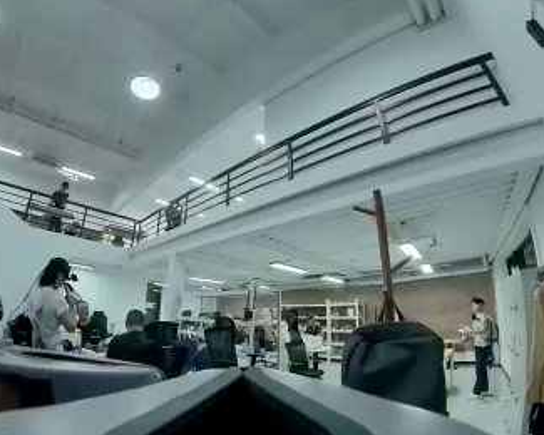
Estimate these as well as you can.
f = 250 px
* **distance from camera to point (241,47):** 4032 millimetres.
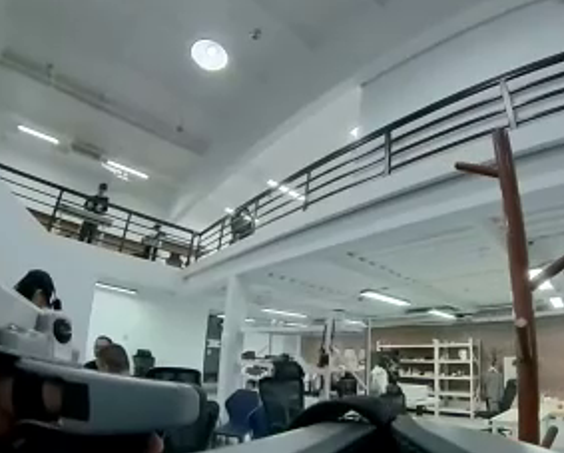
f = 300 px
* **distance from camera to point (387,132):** 3201 millimetres.
